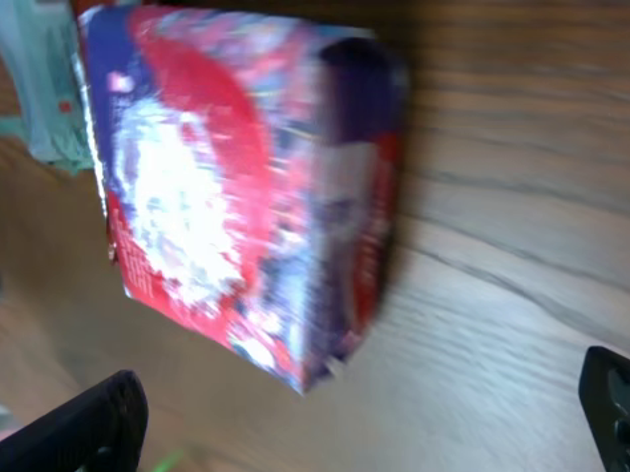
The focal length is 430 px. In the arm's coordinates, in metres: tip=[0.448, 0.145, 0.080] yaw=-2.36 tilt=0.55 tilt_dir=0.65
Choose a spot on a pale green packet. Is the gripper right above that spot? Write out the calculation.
Pale green packet: at (29, 25)
Where the gripper would land: (472, 258)
Error right in the image ≈ -0.205 m
Error up in the image ≈ 0.089 m
Image right, in the arm's axes = (cos(yaw), sin(yaw)) = (cos(-2.36), sin(-2.36)) = (-0.710, -0.704)
Image up, in the arm's axes = (-sin(yaw), cos(yaw)) = (0.704, -0.710)
Move = error right × image right + error up × image up = -0.205 × (-0.710, -0.704) + 0.089 × (0.704, -0.710) = (0.208, 0.081) m
Target = tip + move = (0.448, 0.145) + (0.208, 0.081) = (0.656, 0.226) m
Distance to move = √(0.208² + 0.081²) = 0.223 m
Lined up (within 0.02 m)? 0.223 ≥ 0.02, so no
